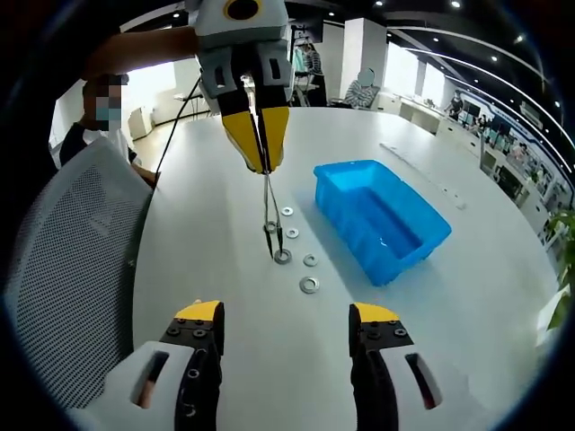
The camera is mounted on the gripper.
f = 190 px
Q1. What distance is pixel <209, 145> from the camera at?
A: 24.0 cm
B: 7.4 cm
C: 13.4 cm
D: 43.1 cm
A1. D: 43.1 cm

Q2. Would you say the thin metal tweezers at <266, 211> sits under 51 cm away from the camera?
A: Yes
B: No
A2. A: Yes

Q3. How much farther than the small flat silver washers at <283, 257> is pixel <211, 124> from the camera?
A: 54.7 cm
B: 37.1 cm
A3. B: 37.1 cm

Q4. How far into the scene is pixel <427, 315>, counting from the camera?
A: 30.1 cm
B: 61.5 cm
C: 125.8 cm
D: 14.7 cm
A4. D: 14.7 cm

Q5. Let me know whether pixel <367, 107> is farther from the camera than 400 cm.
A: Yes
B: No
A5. B: No

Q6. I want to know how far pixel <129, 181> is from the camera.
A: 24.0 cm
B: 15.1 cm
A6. A: 24.0 cm

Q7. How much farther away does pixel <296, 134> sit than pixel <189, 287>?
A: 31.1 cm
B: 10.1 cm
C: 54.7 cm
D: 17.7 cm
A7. A: 31.1 cm

